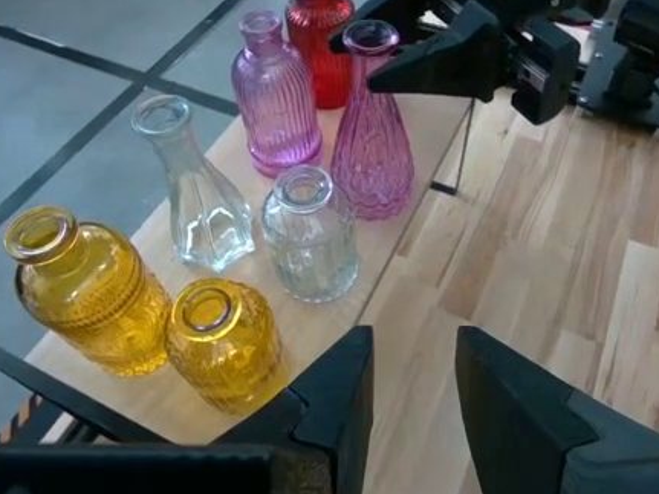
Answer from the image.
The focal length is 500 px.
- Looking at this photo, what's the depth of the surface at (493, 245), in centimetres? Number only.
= 55.3
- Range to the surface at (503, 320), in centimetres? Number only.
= 50.0
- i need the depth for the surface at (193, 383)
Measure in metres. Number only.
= 0.274
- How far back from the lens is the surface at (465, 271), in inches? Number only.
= 21.2
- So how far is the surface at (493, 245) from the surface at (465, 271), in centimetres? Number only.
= 4.9
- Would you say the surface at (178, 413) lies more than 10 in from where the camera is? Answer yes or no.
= Yes
